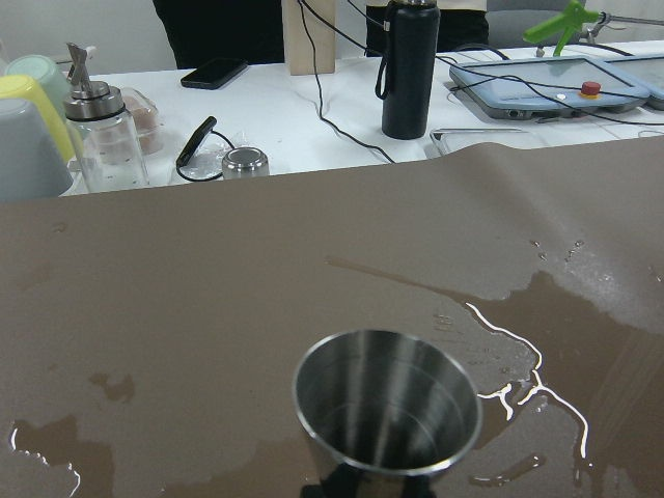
The z-distance from the camera to the surface at <656, 440> is 0.238 meters.
Of the surface at <100, 315> and the surface at <55, 234>, the one in front from the camera's view is the surface at <100, 315>.
The range from the camera to the surface at <482, 113> is 0.836 meters.
The camera is separated from the surface at <171, 265> by 0.345 meters.
